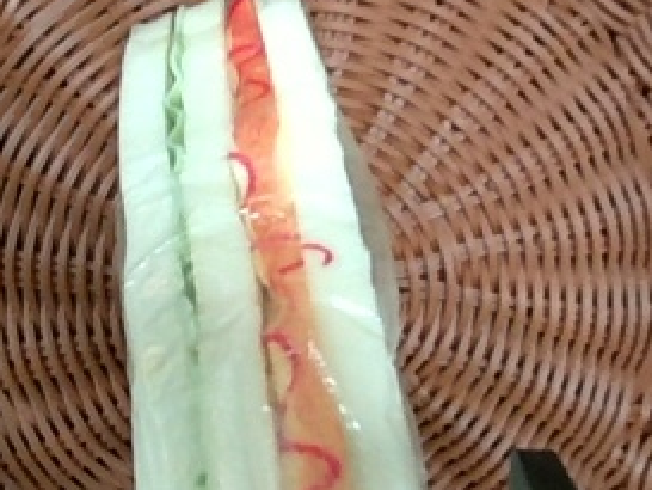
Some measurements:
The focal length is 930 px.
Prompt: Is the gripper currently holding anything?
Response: No, the gripper does not appear to be holding anything; only a dark shape is visible at the bottom edge of the view.

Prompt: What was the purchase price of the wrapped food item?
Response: The photo cannot show that.

Prompt: How much more remote from the camera is the basket @ (641, 182) than the sandwich @ (259, 347)? Reply in plain English.
Response: I'd say 93 mm.

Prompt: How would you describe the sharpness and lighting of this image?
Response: The image is somewhat soft and low in detail, with bright lighting that washes out the pale areas.

Prompt: Give me the range from the camera to the point at (574, 307). Reply in plain English.
Response: About 265 mm.

Prompt: Find which of the point at (454, 357) and the point at (390, 352) lies farther from the camera. Reply in plain English.
Response: The more distant is the point at (454, 357).

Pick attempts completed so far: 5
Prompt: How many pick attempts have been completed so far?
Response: 5 pick attempts.

